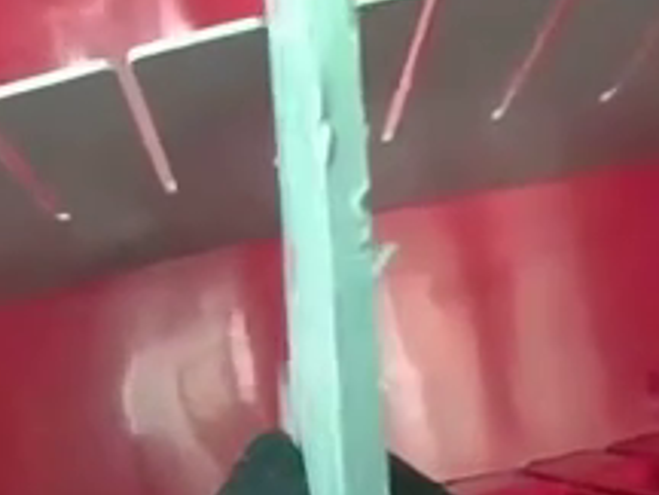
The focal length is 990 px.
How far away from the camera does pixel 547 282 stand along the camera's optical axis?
26.8cm

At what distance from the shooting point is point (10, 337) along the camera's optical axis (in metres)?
0.252

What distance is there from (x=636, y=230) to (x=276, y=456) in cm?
19.6

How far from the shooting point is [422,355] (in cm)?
26.7

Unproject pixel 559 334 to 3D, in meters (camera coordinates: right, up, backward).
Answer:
(0.060, -0.023, -0.265)

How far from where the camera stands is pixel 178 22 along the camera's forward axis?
0.936 feet

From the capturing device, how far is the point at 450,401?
0.861 feet

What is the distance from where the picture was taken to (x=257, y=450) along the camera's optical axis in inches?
3.83

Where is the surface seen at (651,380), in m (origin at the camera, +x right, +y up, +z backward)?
(0.083, -0.035, -0.264)

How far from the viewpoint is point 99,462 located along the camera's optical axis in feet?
0.815

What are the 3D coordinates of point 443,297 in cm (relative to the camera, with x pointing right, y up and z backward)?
(3.0, -1.4, -26.8)

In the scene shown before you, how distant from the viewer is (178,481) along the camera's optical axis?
0.248m

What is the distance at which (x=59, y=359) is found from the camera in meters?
0.252
